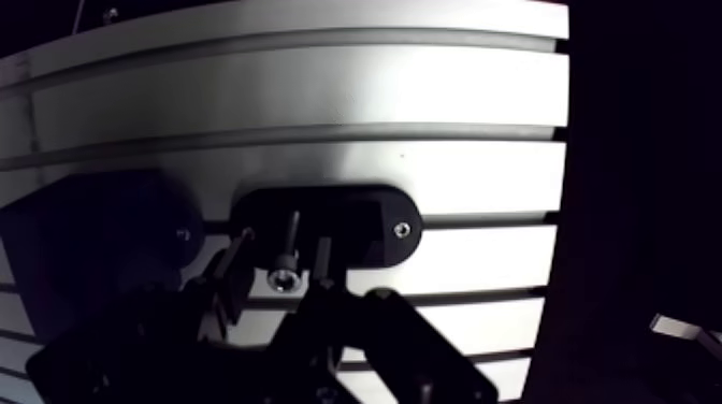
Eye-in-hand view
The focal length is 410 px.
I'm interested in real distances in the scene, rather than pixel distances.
distance from pixel <566, 182> to pixel <477, 39> is roughly 9.9 cm
From where the picture was taken, pixel <401, 129> is about 21.6 cm away.
Pixel <23, 161> sits 21.6 cm from the camera.
